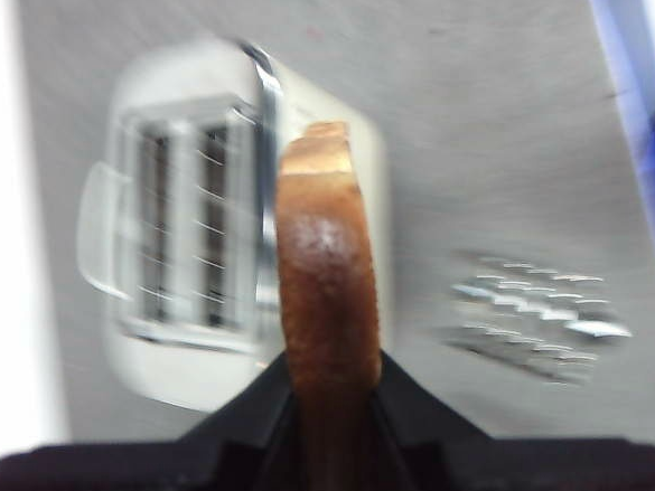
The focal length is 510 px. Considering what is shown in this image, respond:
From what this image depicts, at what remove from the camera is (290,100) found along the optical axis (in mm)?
341

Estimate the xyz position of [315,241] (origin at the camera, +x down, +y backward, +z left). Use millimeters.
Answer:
(-1, -85, 2)

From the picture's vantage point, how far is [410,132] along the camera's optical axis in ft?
1.532

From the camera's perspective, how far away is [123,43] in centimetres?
67.0

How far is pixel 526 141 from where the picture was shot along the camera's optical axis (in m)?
0.417

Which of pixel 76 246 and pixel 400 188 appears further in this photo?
pixel 76 246

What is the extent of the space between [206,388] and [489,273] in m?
0.244

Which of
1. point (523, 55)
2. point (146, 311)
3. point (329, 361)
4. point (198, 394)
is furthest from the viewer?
point (523, 55)

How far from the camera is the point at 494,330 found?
0.424m

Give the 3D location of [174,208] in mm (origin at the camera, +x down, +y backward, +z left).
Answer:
(-27, -371, 111)

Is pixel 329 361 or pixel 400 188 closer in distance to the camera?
pixel 329 361

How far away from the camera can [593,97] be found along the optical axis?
39.3 centimetres

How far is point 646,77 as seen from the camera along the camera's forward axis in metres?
0.379

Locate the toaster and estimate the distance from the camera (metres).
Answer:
(192, 239), 0.359 metres

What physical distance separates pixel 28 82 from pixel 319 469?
0.858 meters

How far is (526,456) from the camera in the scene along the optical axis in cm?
5.5

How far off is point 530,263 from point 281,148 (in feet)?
0.740

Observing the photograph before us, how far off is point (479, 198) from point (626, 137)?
0.380ft
